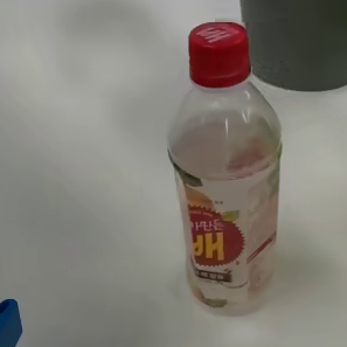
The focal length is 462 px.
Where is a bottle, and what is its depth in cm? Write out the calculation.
Location: (224, 171)
Edges: (173, 168), (279, 168)
Span in pixels = 279 - 173 = 106 px
Actual span ≈ 6.2 cm
Distance from the camera = focal length · actual span / span in pixels = 462 · 6.2 / 106 = 27.0 cm
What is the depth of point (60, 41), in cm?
72.2
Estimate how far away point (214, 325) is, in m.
0.34
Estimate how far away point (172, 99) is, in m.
0.57
